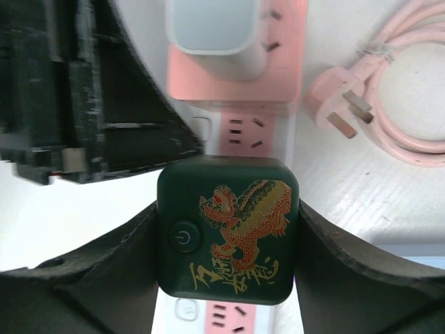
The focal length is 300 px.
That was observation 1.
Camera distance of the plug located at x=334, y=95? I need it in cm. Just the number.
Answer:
16.7
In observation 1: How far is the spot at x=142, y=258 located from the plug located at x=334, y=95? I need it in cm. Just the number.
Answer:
13.3
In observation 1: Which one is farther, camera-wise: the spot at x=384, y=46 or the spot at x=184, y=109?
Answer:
spot at x=184, y=109
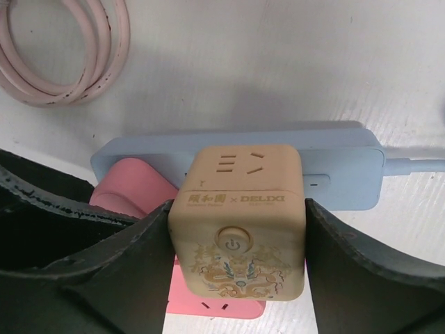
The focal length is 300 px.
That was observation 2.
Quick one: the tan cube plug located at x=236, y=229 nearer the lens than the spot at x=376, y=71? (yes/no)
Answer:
yes
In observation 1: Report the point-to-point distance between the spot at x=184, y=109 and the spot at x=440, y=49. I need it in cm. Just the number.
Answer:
16.9
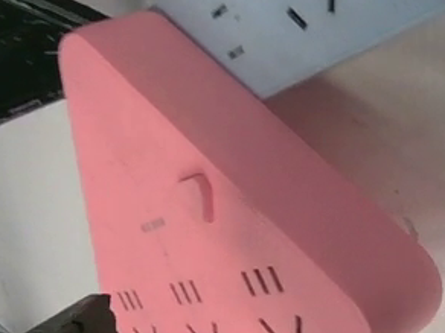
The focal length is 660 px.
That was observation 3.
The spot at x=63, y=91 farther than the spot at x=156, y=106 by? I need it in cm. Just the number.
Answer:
4.9
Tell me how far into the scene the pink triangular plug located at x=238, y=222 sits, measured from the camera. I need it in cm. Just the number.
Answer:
18.5
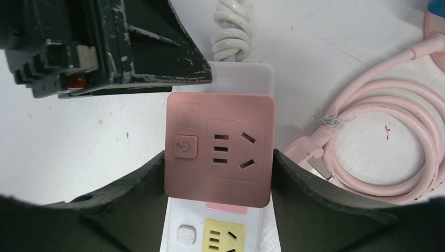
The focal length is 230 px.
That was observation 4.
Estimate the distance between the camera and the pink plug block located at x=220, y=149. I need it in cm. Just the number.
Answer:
11.4
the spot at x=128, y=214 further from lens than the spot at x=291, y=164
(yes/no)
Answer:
no
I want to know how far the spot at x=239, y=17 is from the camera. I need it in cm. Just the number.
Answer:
18.5
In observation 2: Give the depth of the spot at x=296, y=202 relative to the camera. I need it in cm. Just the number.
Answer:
11.3
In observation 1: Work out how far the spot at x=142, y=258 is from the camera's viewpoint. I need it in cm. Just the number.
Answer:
10.2
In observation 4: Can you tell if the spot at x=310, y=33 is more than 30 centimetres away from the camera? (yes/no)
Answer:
no
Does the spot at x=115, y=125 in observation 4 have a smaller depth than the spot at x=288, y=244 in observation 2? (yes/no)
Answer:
no
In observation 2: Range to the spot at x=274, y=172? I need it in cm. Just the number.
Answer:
12.7
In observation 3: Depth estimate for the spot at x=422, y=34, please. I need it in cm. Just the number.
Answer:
18.0
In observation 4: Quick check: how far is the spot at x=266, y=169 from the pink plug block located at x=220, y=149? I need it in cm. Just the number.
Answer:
2.4
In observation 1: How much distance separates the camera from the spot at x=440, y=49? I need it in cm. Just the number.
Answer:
17.8
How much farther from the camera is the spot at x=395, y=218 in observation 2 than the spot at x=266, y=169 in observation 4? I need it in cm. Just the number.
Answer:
8.8
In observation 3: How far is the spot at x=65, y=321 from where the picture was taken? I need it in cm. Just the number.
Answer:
12.1
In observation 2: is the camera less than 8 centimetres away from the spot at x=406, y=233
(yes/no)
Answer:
no
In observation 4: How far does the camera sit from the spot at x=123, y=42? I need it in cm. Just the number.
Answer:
10.1
